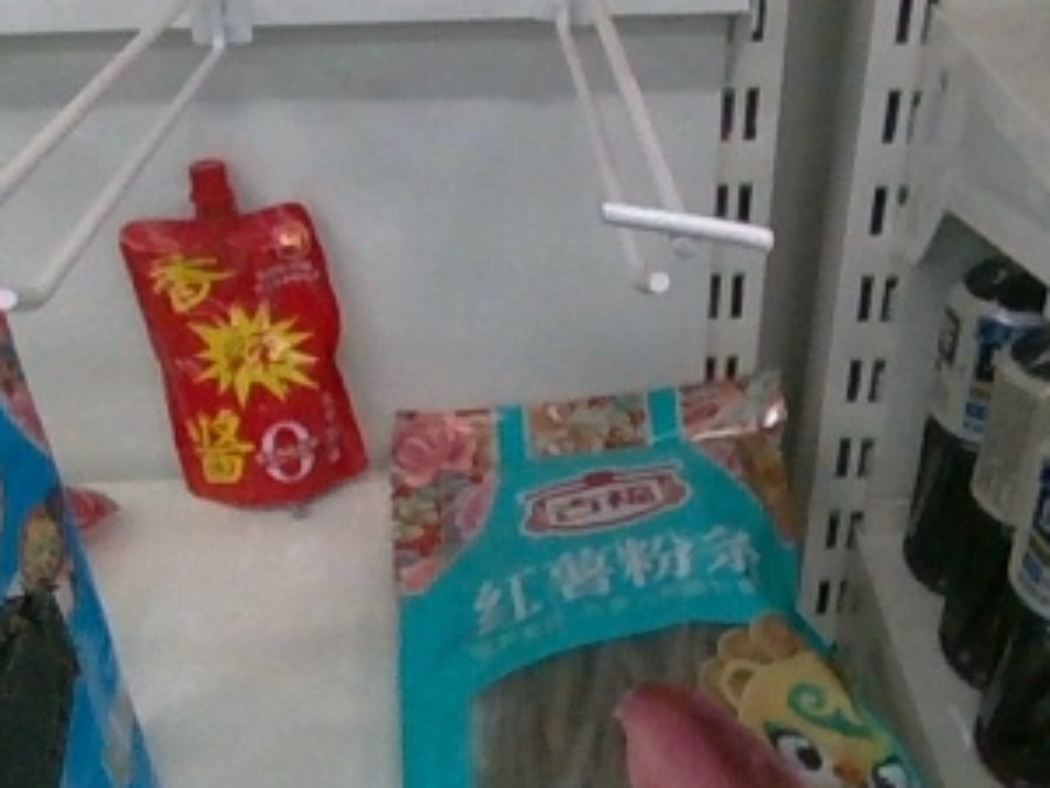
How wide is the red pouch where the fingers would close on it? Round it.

Approximately 9 cm.

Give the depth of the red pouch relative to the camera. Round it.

Approximately 69 cm.

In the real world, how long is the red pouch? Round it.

Approximately 18 cm.

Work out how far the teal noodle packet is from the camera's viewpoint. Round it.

Approximately 51 cm.

